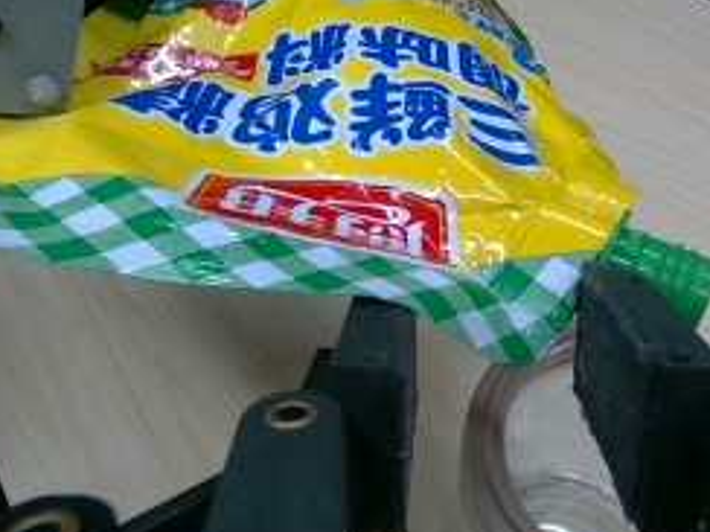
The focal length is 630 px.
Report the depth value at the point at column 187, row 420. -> Estimated at 26 centimeters.
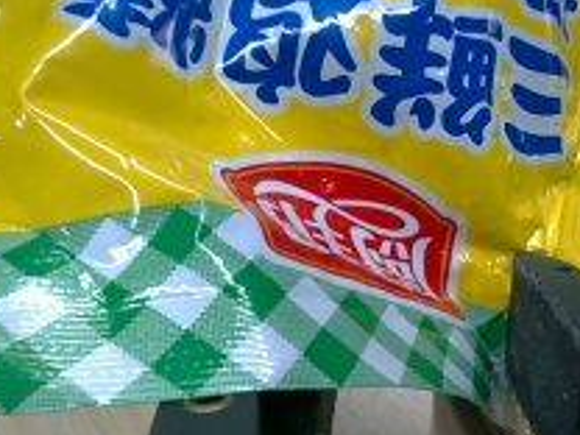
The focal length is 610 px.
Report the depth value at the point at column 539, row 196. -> Estimated at 10 centimeters.
